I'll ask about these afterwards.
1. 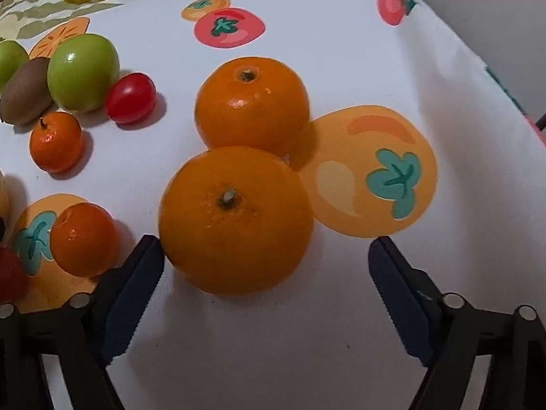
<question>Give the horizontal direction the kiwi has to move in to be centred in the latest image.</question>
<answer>Right</answer>
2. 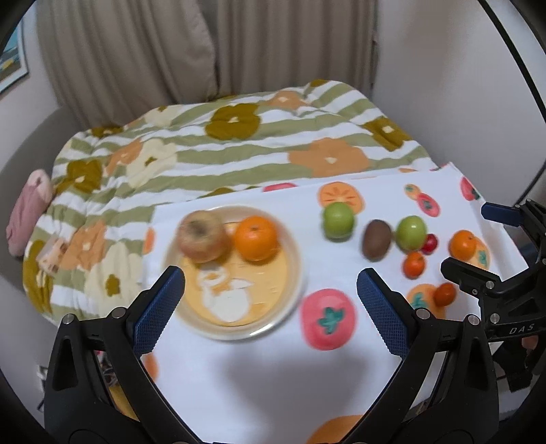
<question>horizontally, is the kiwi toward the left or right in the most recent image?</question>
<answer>Right</answer>
